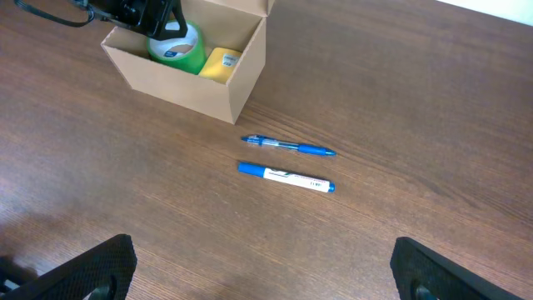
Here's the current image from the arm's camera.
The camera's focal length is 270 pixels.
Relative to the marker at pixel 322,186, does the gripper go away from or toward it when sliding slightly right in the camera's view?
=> toward
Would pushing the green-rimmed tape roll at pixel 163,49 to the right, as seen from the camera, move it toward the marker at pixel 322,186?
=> yes
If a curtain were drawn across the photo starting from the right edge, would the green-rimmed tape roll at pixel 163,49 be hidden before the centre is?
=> no
